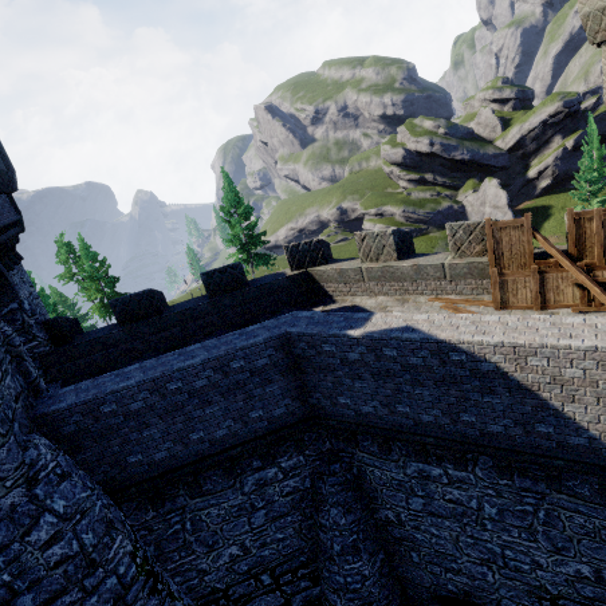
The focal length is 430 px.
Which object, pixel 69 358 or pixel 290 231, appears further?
pixel 290 231

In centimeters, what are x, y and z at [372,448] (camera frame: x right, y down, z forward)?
(192, 392, 1168)

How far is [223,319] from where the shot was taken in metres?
14.8

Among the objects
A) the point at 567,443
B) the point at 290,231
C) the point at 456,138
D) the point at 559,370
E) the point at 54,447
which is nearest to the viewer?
the point at 559,370

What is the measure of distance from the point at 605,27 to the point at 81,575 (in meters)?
15.1

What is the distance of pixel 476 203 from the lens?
5815cm

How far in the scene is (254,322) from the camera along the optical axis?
47.6 ft

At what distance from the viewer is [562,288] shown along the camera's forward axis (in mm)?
9730

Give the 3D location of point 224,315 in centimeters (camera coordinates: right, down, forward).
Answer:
(-254, 39, 1472)

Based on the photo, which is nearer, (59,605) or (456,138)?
(59,605)

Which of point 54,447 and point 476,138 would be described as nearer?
point 54,447

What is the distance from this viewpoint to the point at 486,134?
6280cm

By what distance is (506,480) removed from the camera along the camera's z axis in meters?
9.64

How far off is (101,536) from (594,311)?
1167cm

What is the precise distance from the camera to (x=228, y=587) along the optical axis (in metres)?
13.6

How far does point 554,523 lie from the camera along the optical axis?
9.43m

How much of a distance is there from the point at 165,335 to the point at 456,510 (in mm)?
10071

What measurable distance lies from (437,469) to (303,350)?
14.8 feet

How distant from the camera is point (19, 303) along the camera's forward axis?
13.5 m

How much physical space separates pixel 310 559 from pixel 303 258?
962 centimetres

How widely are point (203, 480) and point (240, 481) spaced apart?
3.32 ft

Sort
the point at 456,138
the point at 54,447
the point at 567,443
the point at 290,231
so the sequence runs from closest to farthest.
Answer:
1. the point at 567,443
2. the point at 54,447
3. the point at 456,138
4. the point at 290,231

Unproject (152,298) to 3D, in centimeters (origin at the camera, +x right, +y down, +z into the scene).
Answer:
(-473, -19, 1430)
